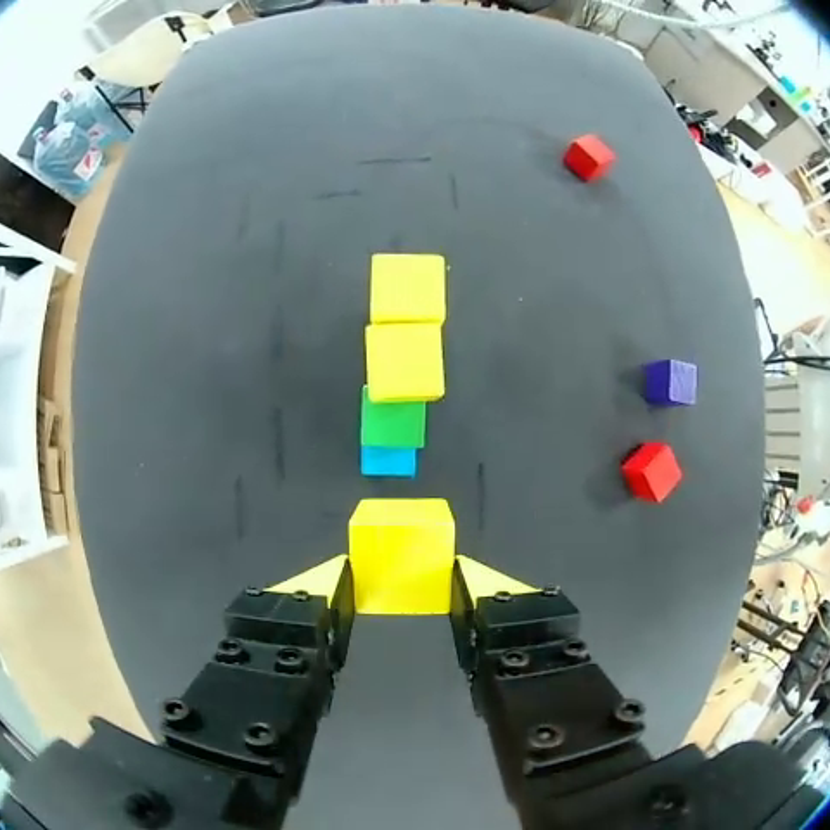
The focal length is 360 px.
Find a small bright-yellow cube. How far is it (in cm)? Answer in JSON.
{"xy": [405, 358], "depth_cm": 14.4}
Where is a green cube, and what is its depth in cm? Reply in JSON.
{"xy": [389, 424], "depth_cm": 17.4}
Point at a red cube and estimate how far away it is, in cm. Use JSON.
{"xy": [651, 471], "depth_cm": 20.3}
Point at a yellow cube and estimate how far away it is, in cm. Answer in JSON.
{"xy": [402, 536], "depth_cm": 10.6}
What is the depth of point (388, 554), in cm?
10.4
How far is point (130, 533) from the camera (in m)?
0.229
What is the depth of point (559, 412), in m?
0.232
